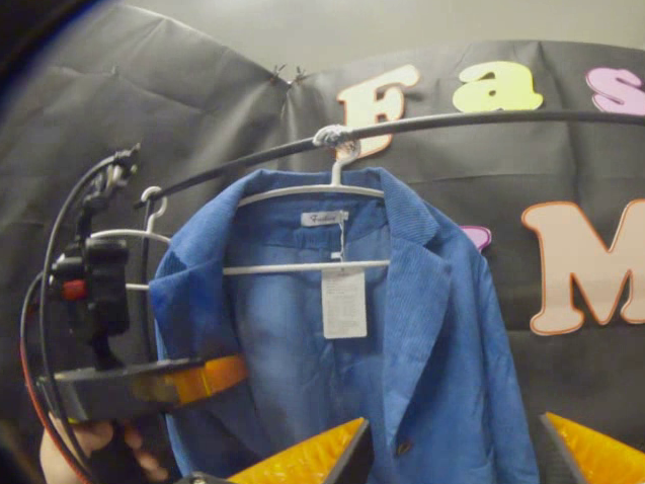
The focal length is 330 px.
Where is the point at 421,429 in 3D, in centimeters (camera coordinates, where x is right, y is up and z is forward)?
(8.9, -22.4, 27.8)

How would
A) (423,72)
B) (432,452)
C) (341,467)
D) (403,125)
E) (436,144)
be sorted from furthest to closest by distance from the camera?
1. (423,72)
2. (436,144)
3. (403,125)
4. (432,452)
5. (341,467)

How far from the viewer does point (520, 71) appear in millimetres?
677

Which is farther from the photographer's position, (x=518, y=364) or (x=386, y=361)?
(x=518, y=364)

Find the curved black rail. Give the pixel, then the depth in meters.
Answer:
(509, 116), 0.295 meters

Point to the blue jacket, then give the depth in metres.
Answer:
[368, 361], 0.329 metres

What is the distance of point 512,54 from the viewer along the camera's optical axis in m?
0.714

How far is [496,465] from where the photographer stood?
0.841ft

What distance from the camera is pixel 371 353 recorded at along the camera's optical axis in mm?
329

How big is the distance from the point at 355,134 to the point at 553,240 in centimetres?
46.7

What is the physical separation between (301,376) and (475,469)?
0.225 m

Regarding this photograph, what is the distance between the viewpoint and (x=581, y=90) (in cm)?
58.0

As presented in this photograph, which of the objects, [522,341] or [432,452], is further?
[522,341]

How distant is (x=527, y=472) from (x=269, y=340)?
34.8 centimetres

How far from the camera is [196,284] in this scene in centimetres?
31.1

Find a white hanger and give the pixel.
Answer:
(312, 191)

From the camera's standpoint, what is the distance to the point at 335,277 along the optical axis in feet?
1.102

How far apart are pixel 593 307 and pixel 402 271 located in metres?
0.481

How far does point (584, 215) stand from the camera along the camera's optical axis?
0.503m

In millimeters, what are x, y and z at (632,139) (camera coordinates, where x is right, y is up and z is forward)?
(687, 336, 481)

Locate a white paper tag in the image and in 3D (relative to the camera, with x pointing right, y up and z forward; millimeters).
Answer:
[344,302], at (22, -70, 332)
